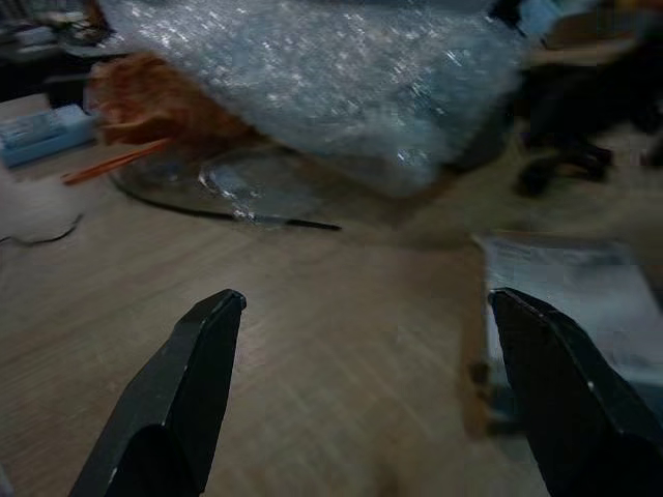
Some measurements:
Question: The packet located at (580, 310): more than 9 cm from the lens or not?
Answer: yes

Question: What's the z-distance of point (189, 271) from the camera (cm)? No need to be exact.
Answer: around 25 cm

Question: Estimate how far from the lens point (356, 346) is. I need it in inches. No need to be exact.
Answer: around 8 in

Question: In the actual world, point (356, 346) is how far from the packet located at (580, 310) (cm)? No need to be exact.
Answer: around 10 cm

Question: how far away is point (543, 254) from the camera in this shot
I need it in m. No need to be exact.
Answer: around 0.23 m

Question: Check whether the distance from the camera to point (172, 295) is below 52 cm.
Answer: yes

